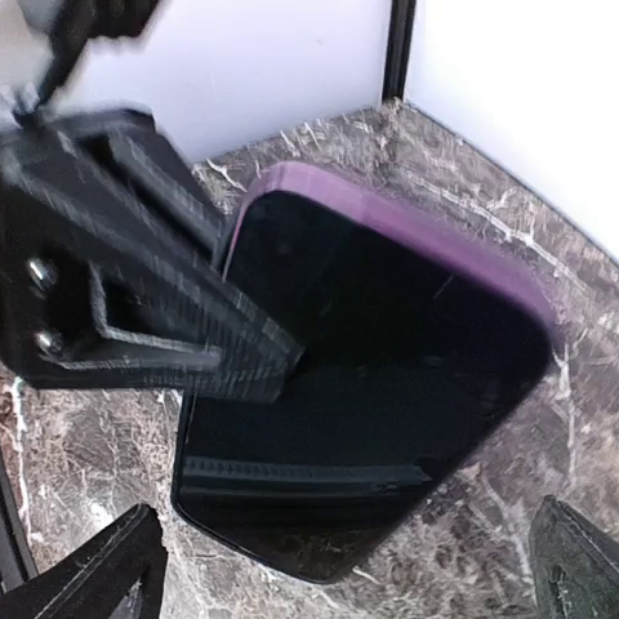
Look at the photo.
Operator: Move the jaws to point at the purple phone at pixel (424, 329): how far each way?
Robot: 0.6 inches right, 1.7 inches up
Operator: how much further forward from the gripper tips to the purple phone at pixel (424, 329)
Robot: roughly 0.9 inches
